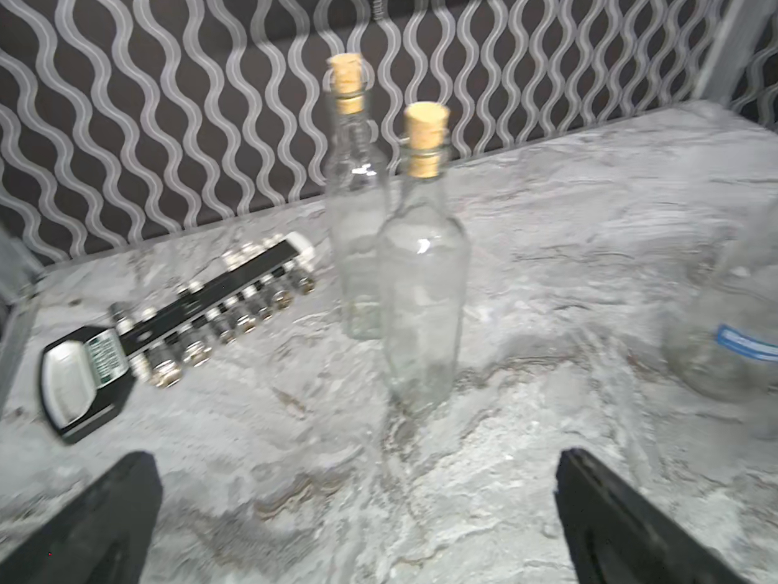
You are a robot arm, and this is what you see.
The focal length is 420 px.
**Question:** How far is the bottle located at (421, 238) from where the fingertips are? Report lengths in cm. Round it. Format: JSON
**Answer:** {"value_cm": 19}

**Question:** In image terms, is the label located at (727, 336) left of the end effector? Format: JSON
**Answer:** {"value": false}

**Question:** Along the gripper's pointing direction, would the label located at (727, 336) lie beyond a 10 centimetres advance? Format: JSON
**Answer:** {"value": true}

